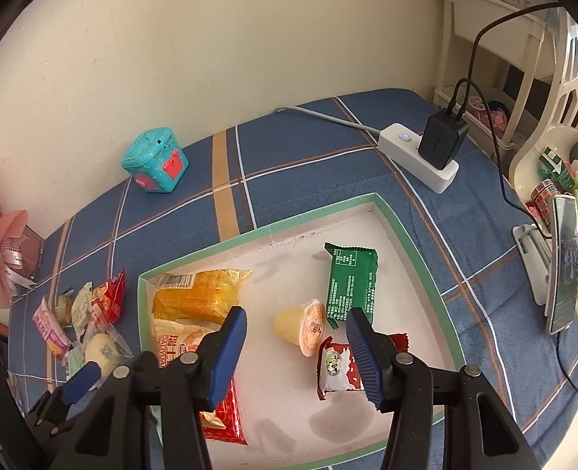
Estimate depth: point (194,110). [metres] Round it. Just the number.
0.36
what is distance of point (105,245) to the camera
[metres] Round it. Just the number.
0.32
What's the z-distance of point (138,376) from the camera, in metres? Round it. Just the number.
0.07
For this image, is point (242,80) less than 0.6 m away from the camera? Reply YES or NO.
YES.
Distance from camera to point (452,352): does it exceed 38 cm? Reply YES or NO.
NO.
